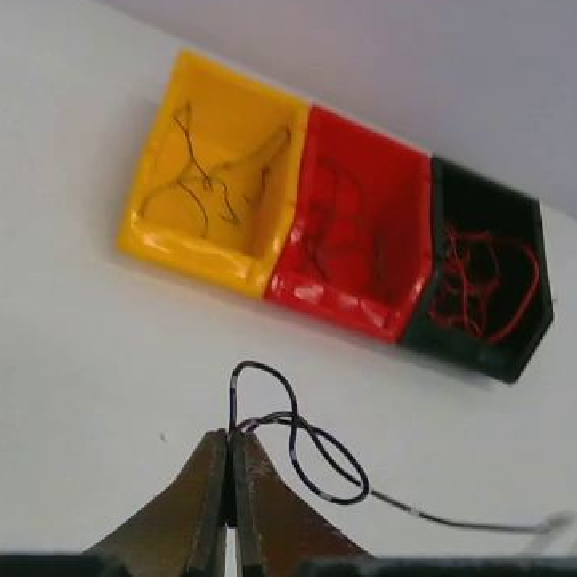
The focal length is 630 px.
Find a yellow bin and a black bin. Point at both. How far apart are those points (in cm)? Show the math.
Yellow bin: at (213, 195), depth ≈ 55.5 cm
Black bin: at (483, 314), depth ≈ 58.4 cm
Gap across the image ≈ 27.1 cm
Depth gap = 58.4 - 55.5 = 2.9 cm
Distance = √(gap across the image² + depth gap²) = √(27.1² + 2.9²) = 27.3 cm
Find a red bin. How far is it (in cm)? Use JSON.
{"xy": [355, 259], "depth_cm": 57.8}
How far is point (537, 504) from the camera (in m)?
0.527
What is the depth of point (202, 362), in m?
0.480
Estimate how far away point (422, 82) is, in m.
0.638
